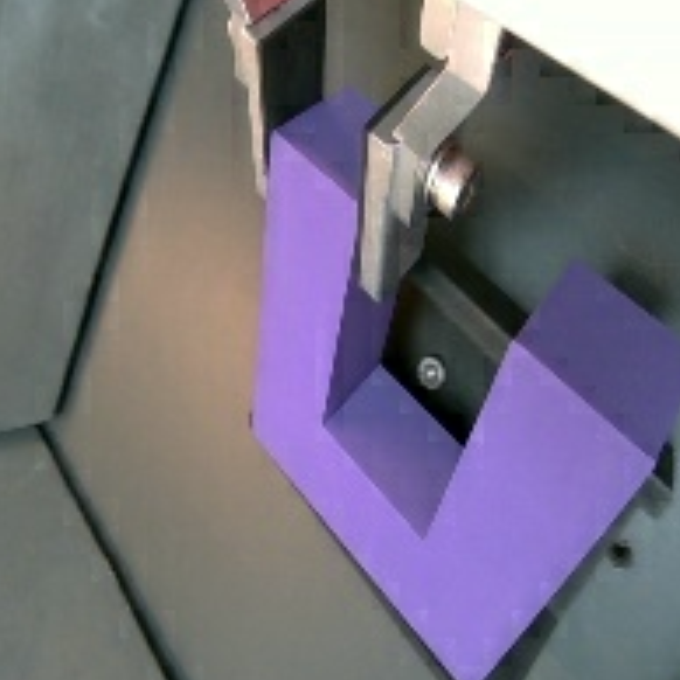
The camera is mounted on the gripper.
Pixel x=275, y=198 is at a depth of 147 mm.
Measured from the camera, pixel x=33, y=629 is 307 mm away.
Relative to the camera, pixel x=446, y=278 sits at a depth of 166 mm.
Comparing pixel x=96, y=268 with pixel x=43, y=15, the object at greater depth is pixel x=96, y=268.
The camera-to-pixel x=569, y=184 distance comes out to 192 mm.
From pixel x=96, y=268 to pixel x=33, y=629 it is 163 mm.
